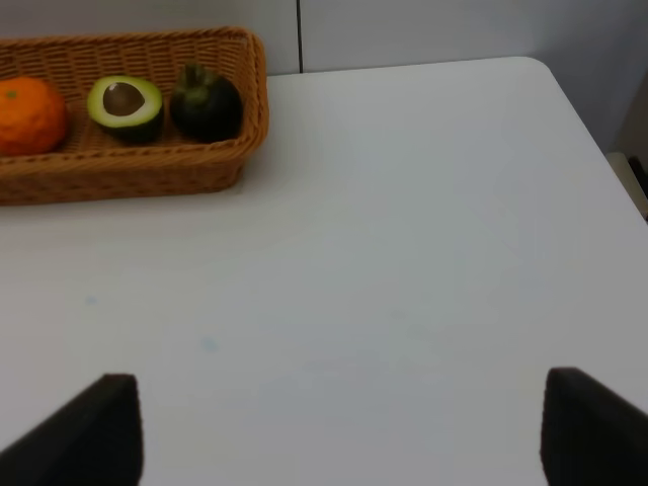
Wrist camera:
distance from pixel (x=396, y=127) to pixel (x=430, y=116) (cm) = 4
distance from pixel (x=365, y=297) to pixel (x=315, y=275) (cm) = 4
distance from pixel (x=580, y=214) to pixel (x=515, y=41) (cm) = 25
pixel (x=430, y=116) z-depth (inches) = 24
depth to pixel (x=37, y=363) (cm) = 43
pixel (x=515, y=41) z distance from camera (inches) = 26
